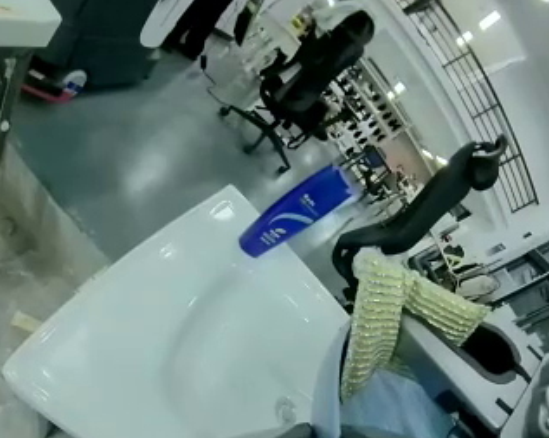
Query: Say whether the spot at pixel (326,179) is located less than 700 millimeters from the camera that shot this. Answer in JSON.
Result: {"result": true}
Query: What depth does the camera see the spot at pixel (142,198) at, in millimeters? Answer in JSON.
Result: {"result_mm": 1048}
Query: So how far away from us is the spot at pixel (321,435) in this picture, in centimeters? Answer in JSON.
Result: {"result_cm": 7.9}
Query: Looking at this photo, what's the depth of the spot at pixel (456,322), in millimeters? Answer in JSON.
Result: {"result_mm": 141}
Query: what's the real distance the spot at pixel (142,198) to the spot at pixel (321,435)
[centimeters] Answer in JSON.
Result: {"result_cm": 112.4}
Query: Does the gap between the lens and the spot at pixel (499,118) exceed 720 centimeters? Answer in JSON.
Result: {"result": false}
